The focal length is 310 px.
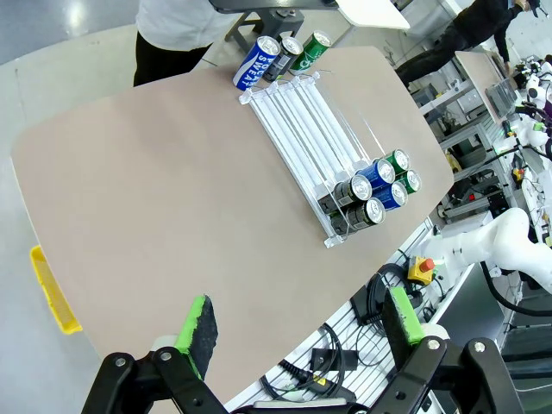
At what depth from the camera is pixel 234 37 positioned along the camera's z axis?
1.79 m

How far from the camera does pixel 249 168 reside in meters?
0.62

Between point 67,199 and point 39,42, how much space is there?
5.251 feet

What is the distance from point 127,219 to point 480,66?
8.956 feet

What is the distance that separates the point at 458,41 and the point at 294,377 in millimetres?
2483

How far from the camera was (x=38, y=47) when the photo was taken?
4.024 ft

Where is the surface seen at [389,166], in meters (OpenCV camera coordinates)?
(0.233, -0.092, 0.608)

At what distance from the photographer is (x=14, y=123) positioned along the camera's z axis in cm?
111.3

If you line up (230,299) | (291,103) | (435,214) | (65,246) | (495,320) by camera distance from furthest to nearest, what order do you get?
(435,214) → (495,320) → (291,103) → (230,299) → (65,246)

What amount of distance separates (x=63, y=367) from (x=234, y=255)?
1.10 metres

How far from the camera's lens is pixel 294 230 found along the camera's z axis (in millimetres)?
631

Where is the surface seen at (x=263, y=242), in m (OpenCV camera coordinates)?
(-0.022, 0.060, 0.592)

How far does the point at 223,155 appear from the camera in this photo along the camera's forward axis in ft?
1.97

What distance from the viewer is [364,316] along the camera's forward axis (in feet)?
2.72

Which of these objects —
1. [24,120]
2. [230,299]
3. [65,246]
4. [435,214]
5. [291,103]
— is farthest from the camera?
[435,214]

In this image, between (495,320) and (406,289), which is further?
(495,320)

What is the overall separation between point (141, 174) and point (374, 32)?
331.2cm

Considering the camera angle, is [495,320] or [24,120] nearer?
[495,320]

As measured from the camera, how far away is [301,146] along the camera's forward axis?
27.19 inches

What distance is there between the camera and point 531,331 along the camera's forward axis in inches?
103.51

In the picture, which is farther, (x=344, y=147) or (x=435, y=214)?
(x=435, y=214)

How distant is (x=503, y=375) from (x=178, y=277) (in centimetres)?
48.9

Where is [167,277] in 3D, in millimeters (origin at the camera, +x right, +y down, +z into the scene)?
(-178, 110, 490)
